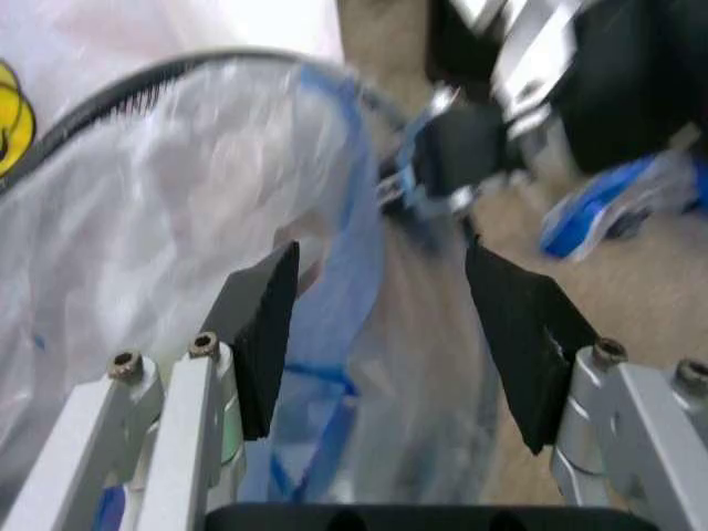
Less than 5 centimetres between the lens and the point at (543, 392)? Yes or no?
no
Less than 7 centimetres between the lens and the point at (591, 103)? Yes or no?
no
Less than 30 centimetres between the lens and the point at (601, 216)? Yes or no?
no
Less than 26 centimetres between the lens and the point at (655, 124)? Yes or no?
yes
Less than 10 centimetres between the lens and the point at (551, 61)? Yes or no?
no
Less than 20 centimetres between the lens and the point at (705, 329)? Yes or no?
no
